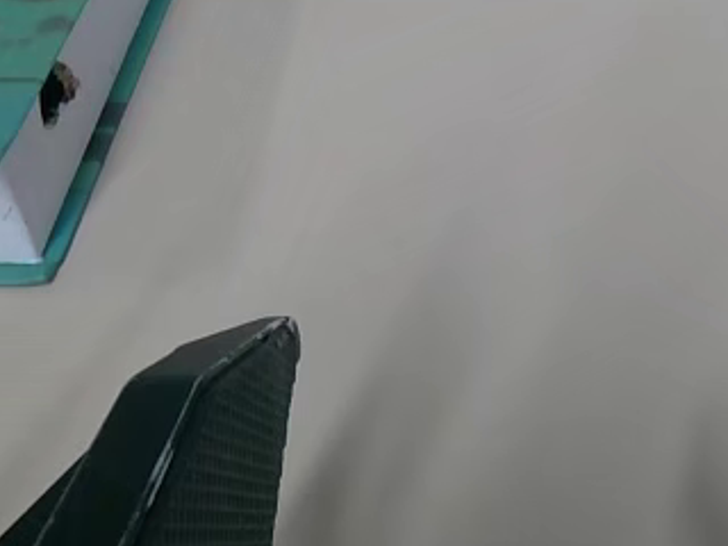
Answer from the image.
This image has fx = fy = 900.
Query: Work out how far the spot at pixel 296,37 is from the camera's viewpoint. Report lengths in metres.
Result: The depth is 0.246 metres.
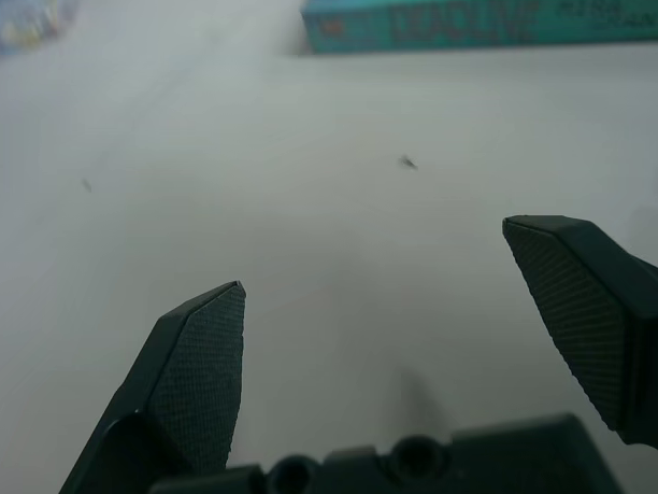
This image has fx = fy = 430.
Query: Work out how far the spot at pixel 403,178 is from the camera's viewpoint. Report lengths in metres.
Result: The depth is 0.191 metres.
